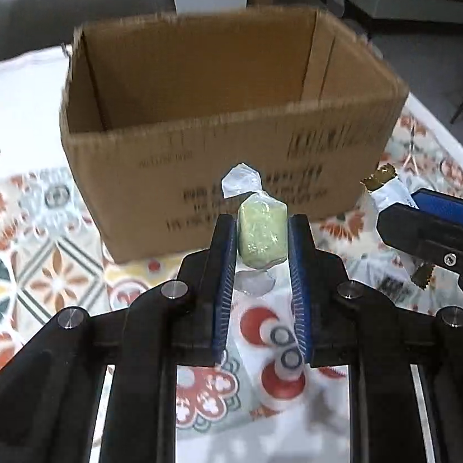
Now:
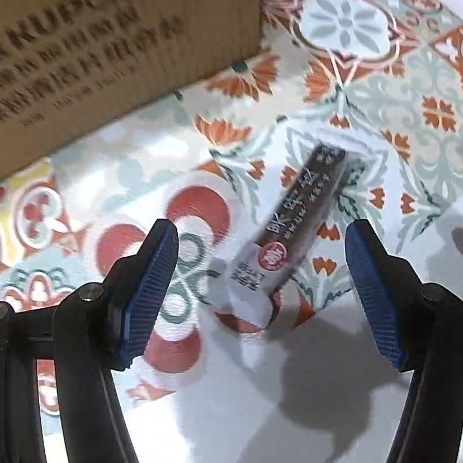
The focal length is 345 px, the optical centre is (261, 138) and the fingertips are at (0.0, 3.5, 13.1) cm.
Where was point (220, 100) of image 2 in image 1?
[328, 237]
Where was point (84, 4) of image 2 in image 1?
[288, 176]
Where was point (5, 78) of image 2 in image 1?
[219, 202]
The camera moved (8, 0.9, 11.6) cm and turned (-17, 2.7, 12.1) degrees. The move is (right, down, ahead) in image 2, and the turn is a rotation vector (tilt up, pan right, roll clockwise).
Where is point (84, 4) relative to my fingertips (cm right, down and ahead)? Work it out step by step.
Match in image 1: (288, 176)
Lens distortion: too large to triangulate
Depth by eye ≈ 12.4 cm
Right of the camera ≈ -7.5 cm
Down from the camera ≈ -5.7 cm
From the fingertips = (right, down, depth) - fingertips = (-7.5, -5.7, 12.4) - (0.0, 3.5, 13.1) = (-7.5, -9.2, -0.7) cm
Between the fingers? no
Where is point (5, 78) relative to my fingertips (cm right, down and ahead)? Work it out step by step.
Match in image 1: (219, 202)
Lens distortion: too large to triangulate
Depth by eye ≈ 12.6 cm
Right of the camera ≈ -11.9 cm
Down from the camera ≈ -2.8 cm
From the fingertips = (right, down, depth) - fingertips = (-11.9, -2.8, 12.6) - (0.0, 3.5, 13.1) = (-11.9, -6.3, -0.5) cm
Between the fingers? no
